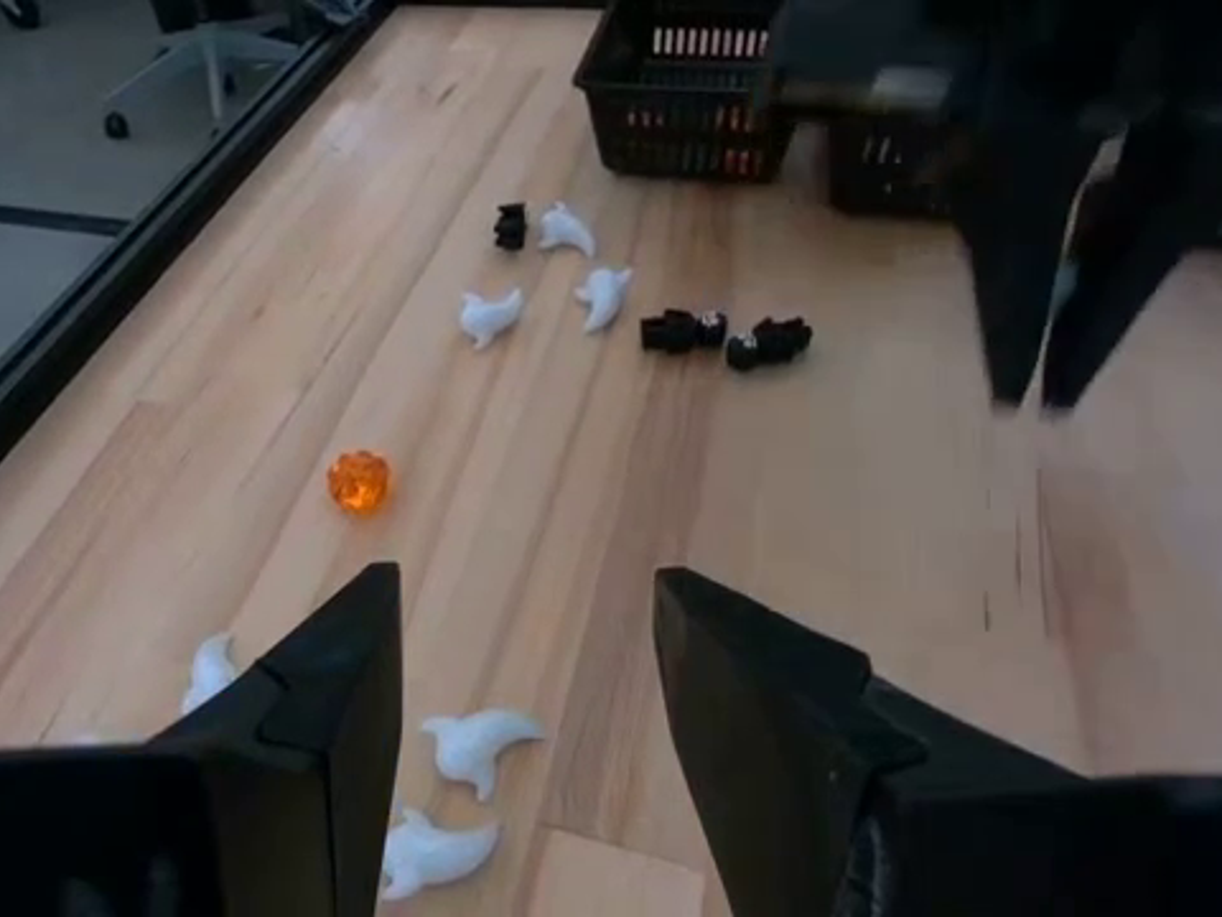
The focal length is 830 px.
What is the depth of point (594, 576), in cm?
27.4
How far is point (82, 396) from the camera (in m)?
0.36
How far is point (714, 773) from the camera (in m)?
0.09
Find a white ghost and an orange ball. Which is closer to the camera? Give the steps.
White ghost: pixel (469, 737), depth ≈ 23.8 cm
Orange ball: pixel (362, 475), depth ≈ 30.0 cm
Compare the depths: 23.8 < 30.0
Closer: white ghost
